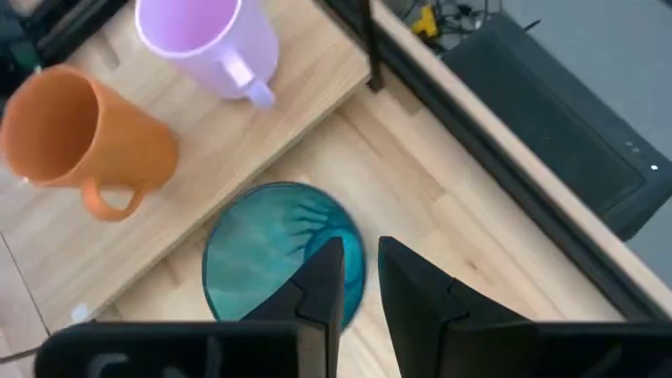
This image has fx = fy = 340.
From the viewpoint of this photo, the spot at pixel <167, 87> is 14 inches away.
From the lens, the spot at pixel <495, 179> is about 12 inches away.
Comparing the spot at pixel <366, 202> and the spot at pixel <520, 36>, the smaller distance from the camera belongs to the spot at pixel <366, 202>.
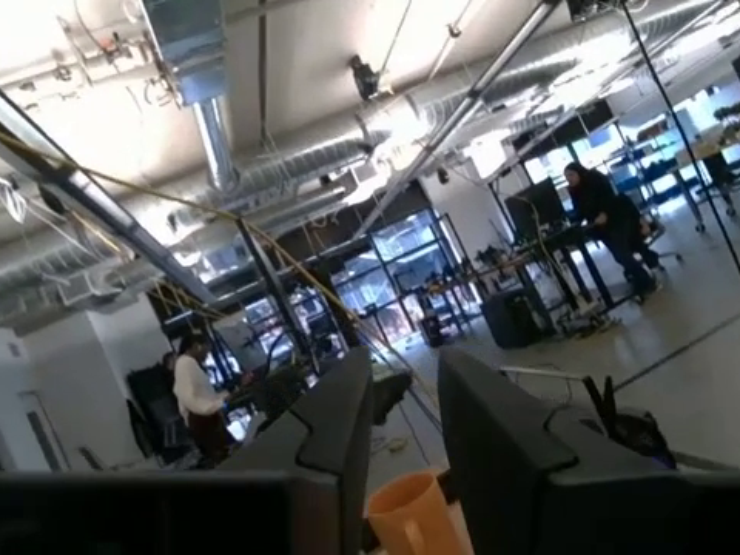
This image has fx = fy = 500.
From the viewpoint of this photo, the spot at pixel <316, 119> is 190 inches away.
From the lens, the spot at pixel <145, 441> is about 205 inches away.
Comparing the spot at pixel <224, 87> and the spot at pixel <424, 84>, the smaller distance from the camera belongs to the spot at pixel <224, 87>.
